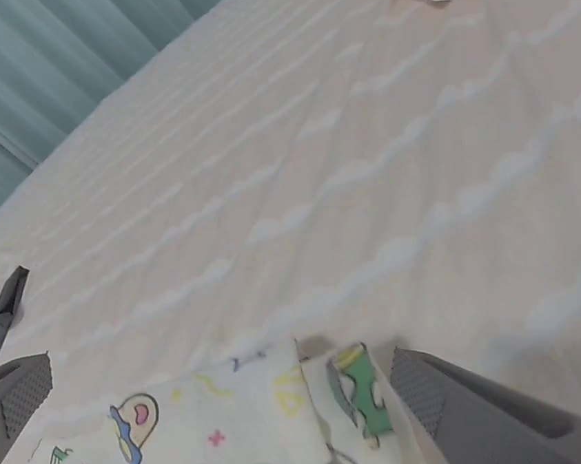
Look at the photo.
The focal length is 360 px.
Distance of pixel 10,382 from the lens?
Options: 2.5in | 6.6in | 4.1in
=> 2.5in
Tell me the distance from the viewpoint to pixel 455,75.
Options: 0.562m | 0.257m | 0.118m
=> 0.257m
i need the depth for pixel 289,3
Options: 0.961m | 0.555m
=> 0.555m
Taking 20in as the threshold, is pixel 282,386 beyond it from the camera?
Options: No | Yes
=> No
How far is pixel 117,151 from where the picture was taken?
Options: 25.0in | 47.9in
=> 25.0in
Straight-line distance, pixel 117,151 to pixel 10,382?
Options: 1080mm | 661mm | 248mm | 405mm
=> 661mm
